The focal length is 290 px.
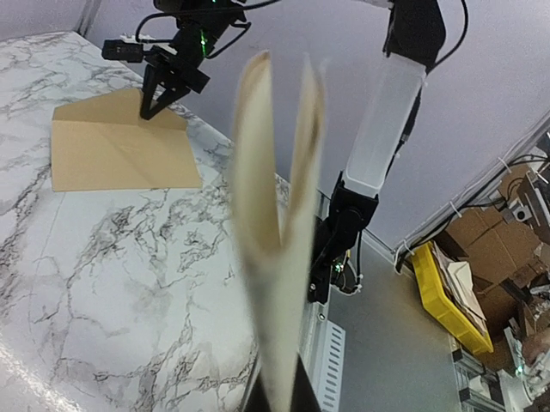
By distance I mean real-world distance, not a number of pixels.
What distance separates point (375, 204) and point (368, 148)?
78 mm

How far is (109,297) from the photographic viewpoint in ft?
0.778

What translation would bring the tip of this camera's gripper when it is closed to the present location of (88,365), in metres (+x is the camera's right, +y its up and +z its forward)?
(-0.162, -0.075, 0.090)

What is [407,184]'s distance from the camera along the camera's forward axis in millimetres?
609

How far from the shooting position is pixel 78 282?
0.734ft

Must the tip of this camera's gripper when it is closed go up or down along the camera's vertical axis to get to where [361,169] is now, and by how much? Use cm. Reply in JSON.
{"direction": "up", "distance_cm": 11.0}

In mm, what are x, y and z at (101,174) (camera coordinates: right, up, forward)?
(-225, 47, 318)

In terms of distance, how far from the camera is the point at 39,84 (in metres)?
0.333

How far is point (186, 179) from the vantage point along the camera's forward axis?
414mm

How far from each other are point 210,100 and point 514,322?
3.056 m

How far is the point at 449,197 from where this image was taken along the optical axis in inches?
23.64

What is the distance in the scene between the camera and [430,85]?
494 mm

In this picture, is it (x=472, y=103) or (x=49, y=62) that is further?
(x=472, y=103)

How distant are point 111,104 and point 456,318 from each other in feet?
2.644

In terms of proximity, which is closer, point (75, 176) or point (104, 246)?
point (104, 246)

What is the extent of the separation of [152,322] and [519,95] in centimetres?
75.8

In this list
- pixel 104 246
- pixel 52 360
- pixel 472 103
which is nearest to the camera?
pixel 52 360

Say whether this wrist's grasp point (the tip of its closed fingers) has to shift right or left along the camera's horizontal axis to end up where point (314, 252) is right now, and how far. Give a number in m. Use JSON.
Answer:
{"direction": "right", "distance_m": 0.053}

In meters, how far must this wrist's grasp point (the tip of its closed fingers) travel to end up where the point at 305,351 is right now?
0.277

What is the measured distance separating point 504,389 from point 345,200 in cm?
79.5

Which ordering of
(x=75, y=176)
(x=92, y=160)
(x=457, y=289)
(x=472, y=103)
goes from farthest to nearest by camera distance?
(x=457, y=289), (x=472, y=103), (x=92, y=160), (x=75, y=176)

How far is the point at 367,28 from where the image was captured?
0.472 m

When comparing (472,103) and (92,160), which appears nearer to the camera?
(92,160)

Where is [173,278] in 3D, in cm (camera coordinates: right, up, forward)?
(-11.7, -7.3, 29.7)

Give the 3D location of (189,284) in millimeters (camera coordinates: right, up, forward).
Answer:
(-101, -81, 306)

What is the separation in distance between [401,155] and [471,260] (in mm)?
1895

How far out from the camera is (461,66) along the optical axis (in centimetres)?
45.8
